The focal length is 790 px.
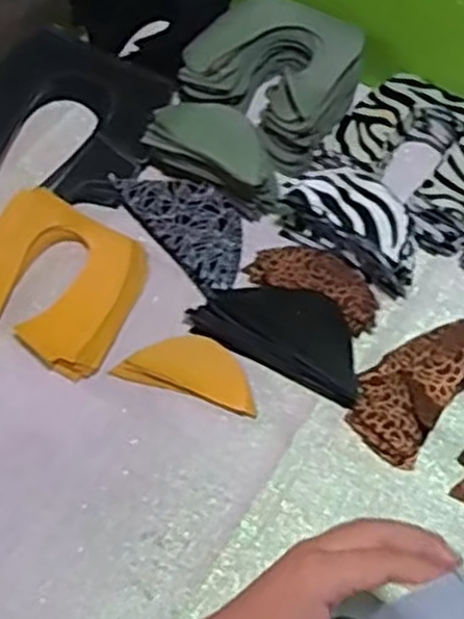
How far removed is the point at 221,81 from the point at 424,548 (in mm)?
497

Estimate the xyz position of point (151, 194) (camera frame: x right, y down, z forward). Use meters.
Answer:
(-0.073, -0.108, 0.734)

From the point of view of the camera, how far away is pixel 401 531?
1.376ft

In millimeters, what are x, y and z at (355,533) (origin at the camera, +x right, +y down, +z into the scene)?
(65, 115, 414)

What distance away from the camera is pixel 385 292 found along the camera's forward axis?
27.61 inches

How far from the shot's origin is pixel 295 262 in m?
0.70

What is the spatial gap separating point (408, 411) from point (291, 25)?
1.327ft

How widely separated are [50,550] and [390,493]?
26.3cm

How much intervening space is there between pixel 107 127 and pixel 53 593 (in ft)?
1.38

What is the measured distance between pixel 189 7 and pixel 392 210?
1.127ft

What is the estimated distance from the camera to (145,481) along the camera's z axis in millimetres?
643

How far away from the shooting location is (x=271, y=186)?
713 millimetres

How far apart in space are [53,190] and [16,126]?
0.284 feet

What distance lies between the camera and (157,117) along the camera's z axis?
69.5 cm

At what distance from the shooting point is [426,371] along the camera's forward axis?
2.081 ft

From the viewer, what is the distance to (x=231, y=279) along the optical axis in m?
0.69

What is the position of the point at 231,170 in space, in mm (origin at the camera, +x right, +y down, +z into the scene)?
(0, -123, 686)

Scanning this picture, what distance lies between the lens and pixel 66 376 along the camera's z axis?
0.68 meters
